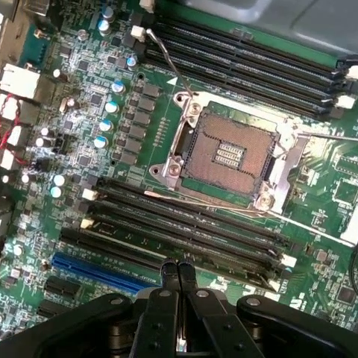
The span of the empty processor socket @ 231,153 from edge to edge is 5.8 centimeters.
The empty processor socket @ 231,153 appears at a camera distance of 21.6 centimeters.
